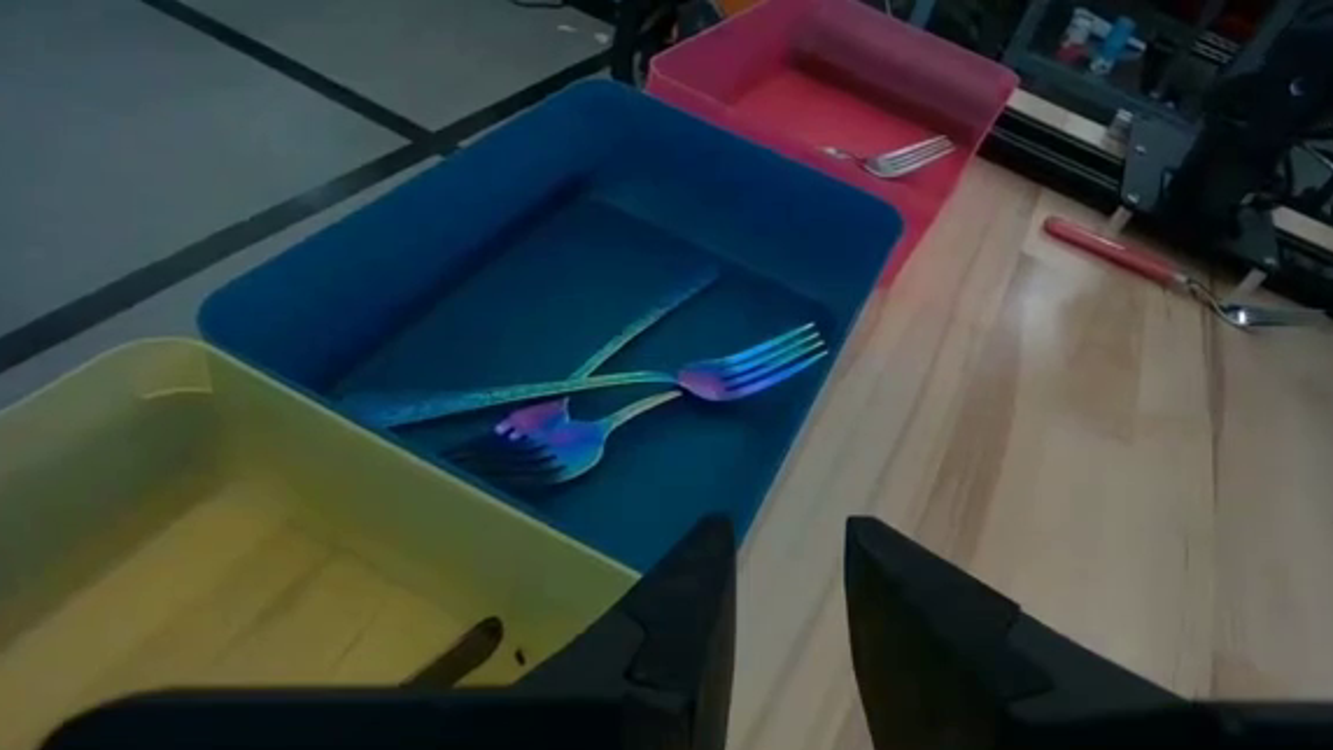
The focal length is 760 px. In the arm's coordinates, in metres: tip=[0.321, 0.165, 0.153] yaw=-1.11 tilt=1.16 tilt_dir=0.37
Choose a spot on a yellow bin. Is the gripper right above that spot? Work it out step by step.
Yellow bin: pixel (129, 443)
Spot straight below the gripper: below the picture
Offset right in the picture ≈ -0.177 m
Offset up in the picture ≈ 0.095 m
Picture right, in the arm's axes = (cos(yaw), sin(yaw)) = (cos(-1.11), sin(-1.11)) = (0.445, -0.896)
Picture up, in the arm's axes = (-sin(yaw), cos(yaw)) = (0.896, 0.445)
Move = offset right × picture right + offset up × picture up = -0.177 × (0.445, -0.896) + 0.095 × (0.896, 0.445) = (0.006, 0.201) m
New position = tip + move = (0.321, 0.165) + (0.006, 0.201) = (0.327, 0.366) m
Length of the move = √(0.006² + 0.201²) = 0.201 m
Lined up (within 0.02 m)? 0.201 ≥ 0.02, so no
